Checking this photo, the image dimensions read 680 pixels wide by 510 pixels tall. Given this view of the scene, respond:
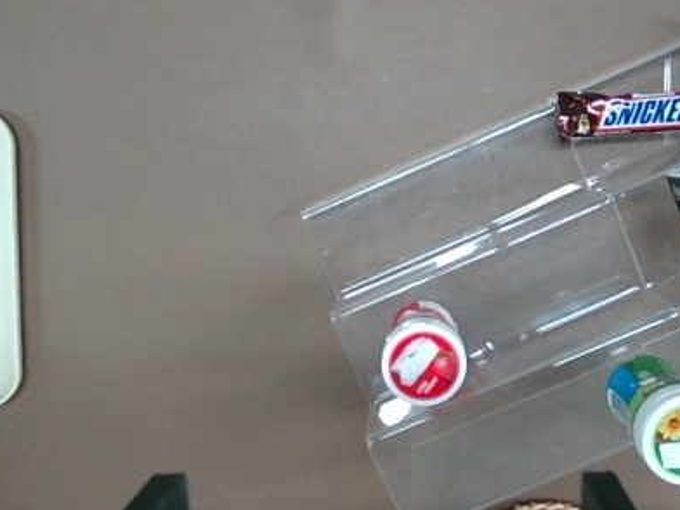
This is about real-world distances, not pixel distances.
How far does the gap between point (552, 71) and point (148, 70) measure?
33.2 cm

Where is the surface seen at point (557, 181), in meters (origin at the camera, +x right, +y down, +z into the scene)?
(0.181, -0.062, 0.556)

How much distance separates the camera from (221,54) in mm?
581

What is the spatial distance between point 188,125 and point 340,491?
1.118 ft

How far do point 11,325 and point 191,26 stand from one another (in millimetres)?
292

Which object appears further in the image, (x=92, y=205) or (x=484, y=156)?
(x=92, y=205)

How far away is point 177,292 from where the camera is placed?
0.61 metres

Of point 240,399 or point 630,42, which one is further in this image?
point 240,399

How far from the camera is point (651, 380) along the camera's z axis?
34.9 centimetres

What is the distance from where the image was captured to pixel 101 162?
1.984ft

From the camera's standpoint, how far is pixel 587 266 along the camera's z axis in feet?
1.85

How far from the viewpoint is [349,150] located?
0.58 meters

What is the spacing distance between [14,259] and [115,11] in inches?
8.74

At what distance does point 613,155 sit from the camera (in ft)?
1.78

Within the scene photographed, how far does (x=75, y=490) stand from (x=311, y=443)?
0.683 feet

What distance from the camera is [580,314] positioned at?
0.56 metres

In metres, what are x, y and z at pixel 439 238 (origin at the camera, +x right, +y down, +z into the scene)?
(0.083, -0.014, 0.571)

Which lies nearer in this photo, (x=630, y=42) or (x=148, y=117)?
(x=630, y=42)

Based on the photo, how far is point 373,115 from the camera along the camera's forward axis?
57.2 centimetres

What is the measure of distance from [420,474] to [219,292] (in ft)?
0.76

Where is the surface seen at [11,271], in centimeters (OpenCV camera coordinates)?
(-27.1, 1.3, 62.2)
